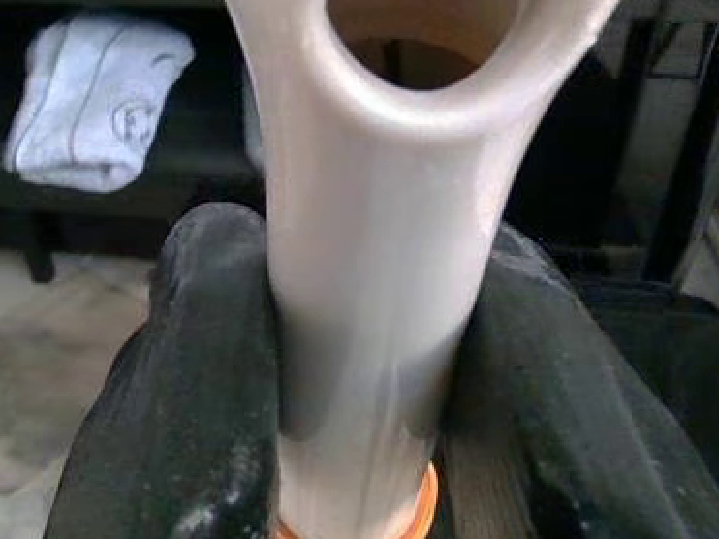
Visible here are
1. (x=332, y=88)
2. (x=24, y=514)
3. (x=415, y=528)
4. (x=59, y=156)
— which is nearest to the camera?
(x=332, y=88)

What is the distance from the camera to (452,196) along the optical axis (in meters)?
0.063

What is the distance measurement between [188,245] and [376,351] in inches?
0.92

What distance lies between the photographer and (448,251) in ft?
0.221

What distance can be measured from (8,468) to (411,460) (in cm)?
102.4

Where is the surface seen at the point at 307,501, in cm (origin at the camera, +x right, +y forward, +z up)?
(-0.7, 10.3, -2.9)

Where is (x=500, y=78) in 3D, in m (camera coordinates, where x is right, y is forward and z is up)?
(0.011, 0.061, 0.015)

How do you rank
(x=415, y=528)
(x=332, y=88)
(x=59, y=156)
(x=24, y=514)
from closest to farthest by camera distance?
(x=332, y=88) < (x=415, y=528) < (x=59, y=156) < (x=24, y=514)

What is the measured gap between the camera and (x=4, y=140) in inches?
31.10

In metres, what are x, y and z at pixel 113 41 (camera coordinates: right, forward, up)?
(-0.259, 0.797, 0.240)

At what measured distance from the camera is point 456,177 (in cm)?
6.2

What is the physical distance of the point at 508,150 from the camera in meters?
0.063

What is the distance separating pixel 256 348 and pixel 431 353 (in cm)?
1.8

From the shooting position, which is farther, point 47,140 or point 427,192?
point 47,140

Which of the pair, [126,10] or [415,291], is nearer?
[415,291]

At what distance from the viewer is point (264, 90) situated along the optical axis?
0.210 feet

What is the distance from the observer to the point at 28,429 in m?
1.031

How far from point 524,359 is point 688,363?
887mm

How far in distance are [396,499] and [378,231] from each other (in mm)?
47

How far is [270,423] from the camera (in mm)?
67

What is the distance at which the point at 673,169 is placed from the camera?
3.259 ft

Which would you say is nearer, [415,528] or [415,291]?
[415,291]

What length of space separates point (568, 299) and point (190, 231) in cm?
4.1
